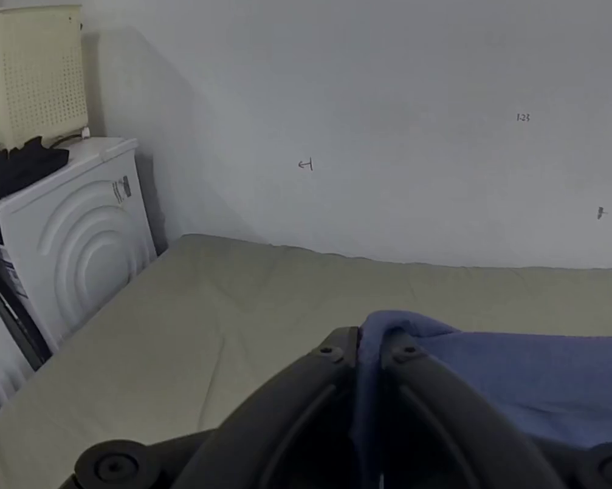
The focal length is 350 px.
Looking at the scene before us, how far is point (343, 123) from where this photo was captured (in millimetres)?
955

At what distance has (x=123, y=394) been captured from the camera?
639 mm

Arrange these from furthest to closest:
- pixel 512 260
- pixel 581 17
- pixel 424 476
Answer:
1. pixel 512 260
2. pixel 581 17
3. pixel 424 476

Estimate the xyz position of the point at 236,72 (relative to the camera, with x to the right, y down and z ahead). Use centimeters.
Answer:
(-23.3, -52.0, 97.5)

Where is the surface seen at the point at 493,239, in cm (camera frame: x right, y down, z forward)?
(58.9, -0.1, 98.9)

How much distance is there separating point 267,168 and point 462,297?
71.4cm

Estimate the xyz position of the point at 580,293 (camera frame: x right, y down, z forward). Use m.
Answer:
(0.781, 0.183, 0.792)

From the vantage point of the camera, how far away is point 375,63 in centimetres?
84.3

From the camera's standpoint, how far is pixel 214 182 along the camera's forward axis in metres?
1.193

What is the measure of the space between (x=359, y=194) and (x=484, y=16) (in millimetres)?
645

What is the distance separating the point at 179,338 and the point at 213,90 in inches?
29.44

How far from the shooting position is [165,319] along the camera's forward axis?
0.837 meters

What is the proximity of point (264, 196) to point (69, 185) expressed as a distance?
0.624m

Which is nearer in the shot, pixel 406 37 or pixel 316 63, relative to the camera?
pixel 406 37

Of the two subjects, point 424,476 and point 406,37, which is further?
point 406,37

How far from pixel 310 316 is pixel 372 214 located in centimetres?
40.0

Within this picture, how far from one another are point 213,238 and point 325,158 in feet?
1.573

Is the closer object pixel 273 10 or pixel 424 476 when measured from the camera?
pixel 424 476

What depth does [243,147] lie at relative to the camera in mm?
1092

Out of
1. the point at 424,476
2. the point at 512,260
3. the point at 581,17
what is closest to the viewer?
the point at 424,476

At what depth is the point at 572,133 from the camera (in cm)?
75.5

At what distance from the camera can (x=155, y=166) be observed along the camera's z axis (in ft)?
4.088

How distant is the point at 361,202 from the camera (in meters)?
1.059
